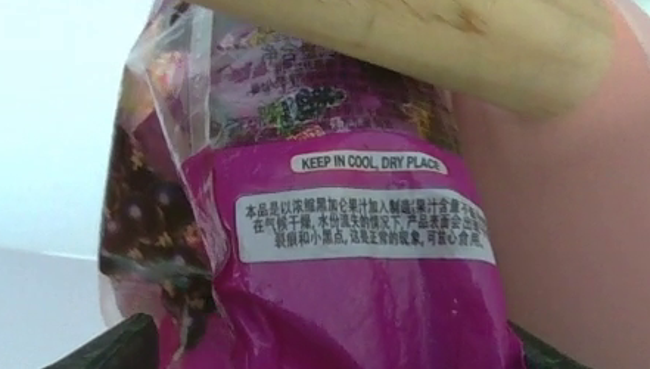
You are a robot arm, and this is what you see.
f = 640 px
[INFO] point (x=165, y=284) or point (x=277, y=294) farther away: point (x=165, y=284)
[INFO] real distance point (x=277, y=294) to point (x=96, y=166): 499 mm
[INFO] camera-to-point (x=441, y=27) distance: 123 mm
[INFO] point (x=96, y=166) depth: 562 mm
